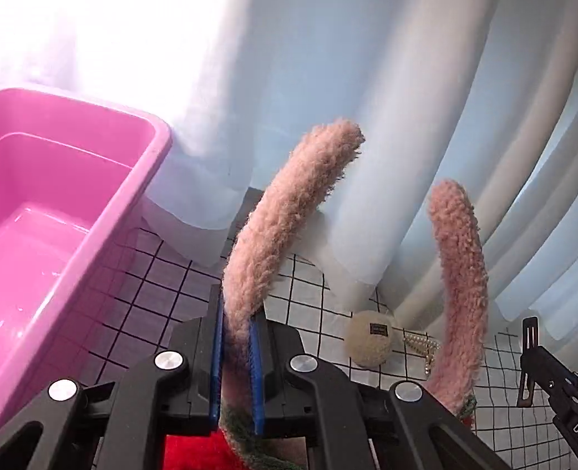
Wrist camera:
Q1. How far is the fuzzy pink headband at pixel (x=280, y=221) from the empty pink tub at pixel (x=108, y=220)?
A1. 15.8 centimetres

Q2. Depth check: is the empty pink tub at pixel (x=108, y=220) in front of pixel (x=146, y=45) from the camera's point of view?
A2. Yep

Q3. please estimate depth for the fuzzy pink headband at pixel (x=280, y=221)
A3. 10.3 centimetres

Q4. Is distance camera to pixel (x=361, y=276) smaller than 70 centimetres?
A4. Yep

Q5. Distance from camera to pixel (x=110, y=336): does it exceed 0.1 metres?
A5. Yep

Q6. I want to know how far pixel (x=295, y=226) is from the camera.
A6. 10.5 centimetres

